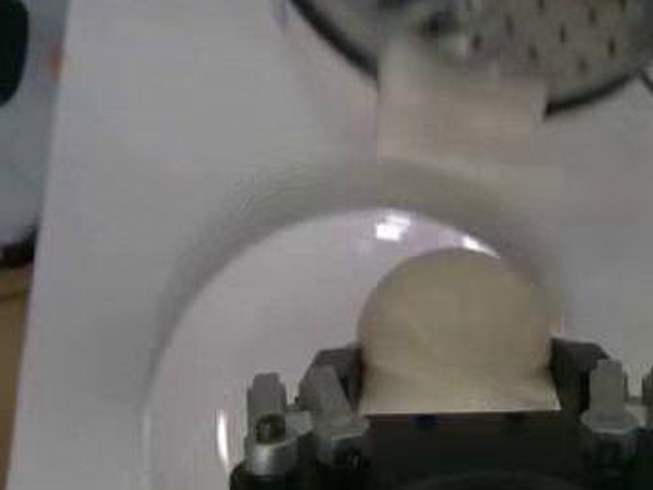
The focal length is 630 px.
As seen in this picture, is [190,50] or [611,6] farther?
[190,50]

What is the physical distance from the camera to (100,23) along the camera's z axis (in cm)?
51.0

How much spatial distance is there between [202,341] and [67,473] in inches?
5.09

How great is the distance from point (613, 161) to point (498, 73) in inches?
10.45

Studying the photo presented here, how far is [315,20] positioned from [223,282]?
0.20 metres

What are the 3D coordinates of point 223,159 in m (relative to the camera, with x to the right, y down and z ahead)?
(-0.077, -0.066, 0.505)

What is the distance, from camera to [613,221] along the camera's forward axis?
50.9cm

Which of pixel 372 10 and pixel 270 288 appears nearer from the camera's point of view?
pixel 372 10

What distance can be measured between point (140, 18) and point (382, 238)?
0.25 meters

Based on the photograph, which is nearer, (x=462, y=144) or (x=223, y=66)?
(x=462, y=144)

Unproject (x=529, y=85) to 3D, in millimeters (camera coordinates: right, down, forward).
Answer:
(102, -81, 304)

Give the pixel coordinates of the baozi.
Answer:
(454, 328)

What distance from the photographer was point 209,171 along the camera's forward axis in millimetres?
504

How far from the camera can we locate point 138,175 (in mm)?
502

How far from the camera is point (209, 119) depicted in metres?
0.51

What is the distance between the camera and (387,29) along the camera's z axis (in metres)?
0.36

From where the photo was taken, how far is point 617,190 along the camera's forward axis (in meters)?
0.51

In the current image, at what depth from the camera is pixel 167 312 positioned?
0.49 m
